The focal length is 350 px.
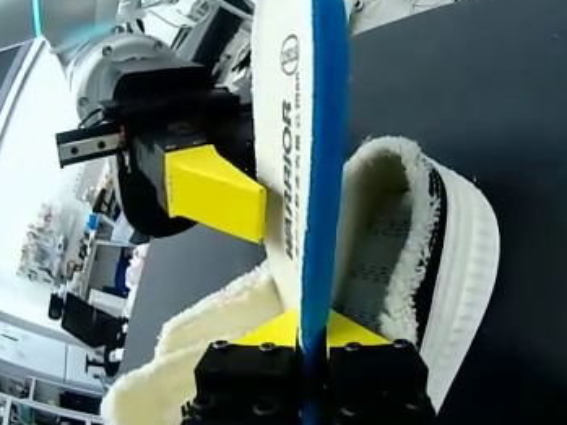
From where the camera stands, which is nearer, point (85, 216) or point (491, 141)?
point (491, 141)

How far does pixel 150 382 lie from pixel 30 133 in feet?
15.273

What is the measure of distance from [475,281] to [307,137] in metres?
0.080

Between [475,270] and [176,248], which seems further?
[176,248]

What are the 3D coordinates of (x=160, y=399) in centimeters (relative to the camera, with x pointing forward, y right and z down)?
(10.4, -4.5, 6.7)

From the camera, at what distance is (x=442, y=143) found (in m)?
0.166

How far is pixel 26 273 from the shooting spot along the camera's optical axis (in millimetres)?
3537

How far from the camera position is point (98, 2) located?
0.740 feet

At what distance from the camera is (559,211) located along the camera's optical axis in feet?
0.345

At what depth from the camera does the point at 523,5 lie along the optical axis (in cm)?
13.3

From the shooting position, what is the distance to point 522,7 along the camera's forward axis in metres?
0.134

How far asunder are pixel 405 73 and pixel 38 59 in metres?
4.909

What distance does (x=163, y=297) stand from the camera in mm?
498

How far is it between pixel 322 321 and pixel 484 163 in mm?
110

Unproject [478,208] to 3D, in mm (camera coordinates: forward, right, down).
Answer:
(115, 73, -1)

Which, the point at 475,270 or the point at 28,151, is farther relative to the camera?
the point at 28,151

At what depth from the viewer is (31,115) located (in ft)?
11.016

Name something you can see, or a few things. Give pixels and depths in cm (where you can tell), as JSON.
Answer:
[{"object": "insole", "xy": [302, 99]}, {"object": "shoe", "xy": [457, 247], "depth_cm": 11.2}]
